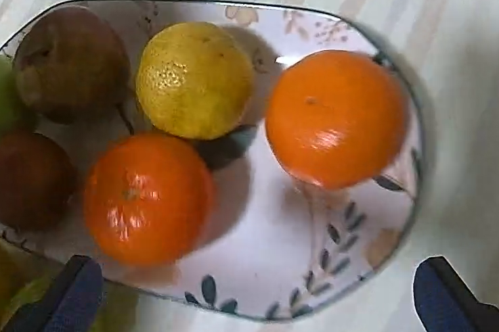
**To be placed on the yellow lemon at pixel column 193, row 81, does the oval patterned plate at pixel column 284, row 249 have to go down or up in the frame?
A: down
B: up**
B

**Someone wants to drag the oval patterned plate at pixel column 284, row 249 to the yellow lemon. Do they drag it right or left in the picture?
A: left
B: right**
A

**Is the yellow lemon over 11cm wide?
A: Yes
B: No**
B

